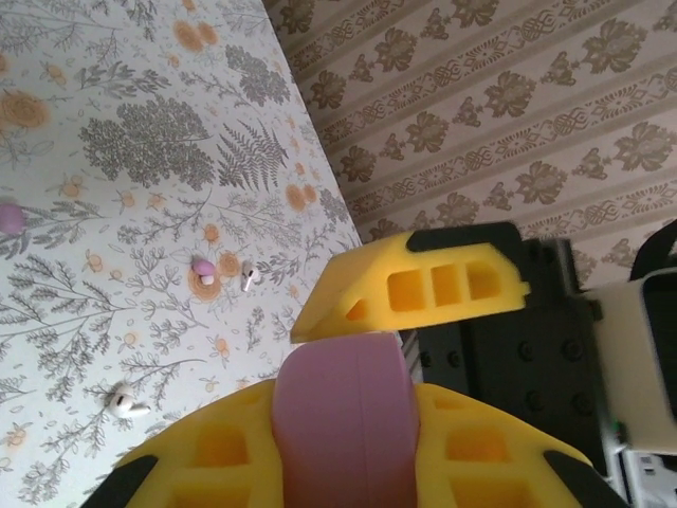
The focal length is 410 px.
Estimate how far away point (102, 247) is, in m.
0.339
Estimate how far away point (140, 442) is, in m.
0.320
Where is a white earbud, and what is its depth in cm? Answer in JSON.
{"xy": [123, 406], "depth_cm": 30.7}
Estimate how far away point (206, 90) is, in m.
0.498
